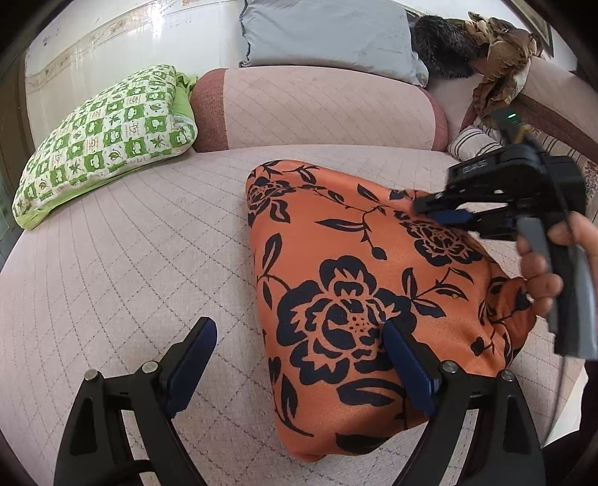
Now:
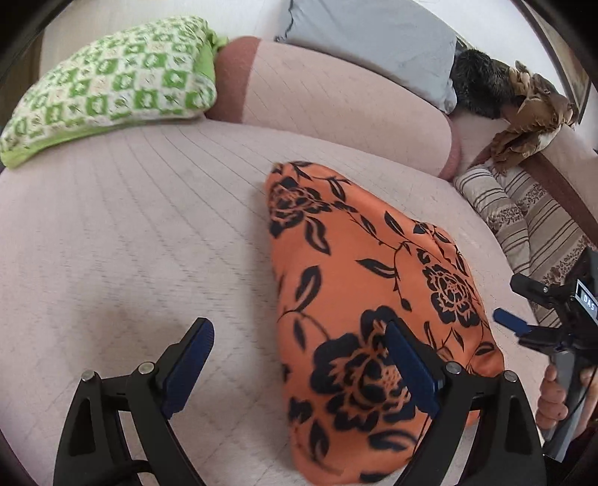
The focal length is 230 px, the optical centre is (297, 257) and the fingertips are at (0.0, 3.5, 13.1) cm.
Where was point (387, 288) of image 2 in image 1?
[352, 240]
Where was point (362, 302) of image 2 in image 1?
[322, 254]
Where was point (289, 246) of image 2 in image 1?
[258, 227]
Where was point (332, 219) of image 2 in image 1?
[295, 196]
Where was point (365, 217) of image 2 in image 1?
[334, 191]
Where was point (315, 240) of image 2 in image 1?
[278, 215]
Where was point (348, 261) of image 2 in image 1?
[308, 223]
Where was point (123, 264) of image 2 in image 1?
[133, 280]
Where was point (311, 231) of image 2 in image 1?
[275, 209]
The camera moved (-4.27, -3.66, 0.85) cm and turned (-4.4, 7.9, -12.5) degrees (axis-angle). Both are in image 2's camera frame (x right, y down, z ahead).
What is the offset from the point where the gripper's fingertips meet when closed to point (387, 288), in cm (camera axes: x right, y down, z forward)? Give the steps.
Match in image 1: (352, 240)
Lens distortion: small
With the camera's turn undone = (352, 240) rotated by (4.4, -7.9, 12.5) degrees = (324, 232)
Shift in x = 324 - 387 = -63 px
Pixels from centre = 324 - 297 = 27 px
Depth = (focal length × move right - pixels from centre × move ahead) / shift = (230 × (-4.27) - 27 × 0.85) / (-63) = (-982.1 - 22.95) / (-63) = -1005.05 / (-63) = 16.0 cm
Right of the camera ≈ 6.6 cm
Down from the camera ≈ 2.3 cm
Offset = (right, down, depth) - fingertips = (6.6, 2.3, 16.0) - (0.0, 3.5, 13.1) = (6.6, -1.2, 2.9) cm
Between the fingers? no
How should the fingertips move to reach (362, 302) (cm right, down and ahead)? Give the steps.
Match in image 1: (322, 254)
Lens distortion: small
With the camera's turn undone = (322, 254) rotated by (4.4, -7.9, 12.5) degrees = (292, 238)
Shift in x = 292 - 362 = -70 px
Pixels from centre = 292 - 297 = -5 px
Depth = (focal length × move right - pixels from centre × move ahead) / shift = (230 × (-4.27) - (-5) × 0.85) / (-70) = (-982.1 - (-4.25)) / (-70) = -977.85 / (-70) = 14.0 cm
Right of the camera ≈ 4.1 cm
Down from the camera ≈ 2.9 cm
Offset = (right, down, depth) - fingertips = (4.1, 2.9, 14.0) - (0.0, 3.5, 13.1) = (4.1, -0.6, 0.9) cm
Between the fingers? maybe
